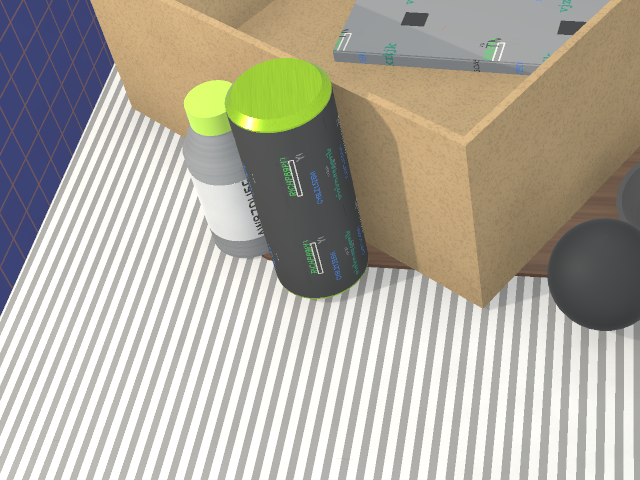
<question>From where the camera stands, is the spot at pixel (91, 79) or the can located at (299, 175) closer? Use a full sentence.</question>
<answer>Of the can located at (299, 175) and the spot at pixel (91, 79), the one nearer the lens is the can located at (299, 175).</answer>
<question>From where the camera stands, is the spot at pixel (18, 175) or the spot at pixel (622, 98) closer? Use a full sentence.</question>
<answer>Of the spot at pixel (622, 98) and the spot at pixel (18, 175), the one nearer the lens is the spot at pixel (622, 98).</answer>
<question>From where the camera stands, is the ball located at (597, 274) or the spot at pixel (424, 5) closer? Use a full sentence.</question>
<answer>Of the spot at pixel (424, 5) and the ball located at (597, 274), the one nearer the lens is the ball located at (597, 274).</answer>
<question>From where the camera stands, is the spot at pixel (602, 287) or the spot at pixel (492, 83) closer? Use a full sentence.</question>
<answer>Of the spot at pixel (492, 83) and the spot at pixel (602, 287), the one nearer the lens is the spot at pixel (602, 287).</answer>
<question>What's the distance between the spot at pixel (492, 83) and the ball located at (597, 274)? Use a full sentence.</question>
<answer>The distance of the spot at pixel (492, 83) from the ball located at (597, 274) is about 8.4 inches.</answer>
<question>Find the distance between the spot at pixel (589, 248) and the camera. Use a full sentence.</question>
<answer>Measured from the camera, the spot at pixel (589, 248) is 21.6 inches away.</answer>
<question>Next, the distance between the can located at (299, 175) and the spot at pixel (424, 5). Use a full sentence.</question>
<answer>A string stretched from the can located at (299, 175) to the spot at pixel (424, 5) would measure 10.4 inches.</answer>
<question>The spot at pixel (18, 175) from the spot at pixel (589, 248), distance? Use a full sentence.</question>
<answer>Between the spot at pixel (18, 175) and the spot at pixel (589, 248), the distance is 30.5 inches.</answer>
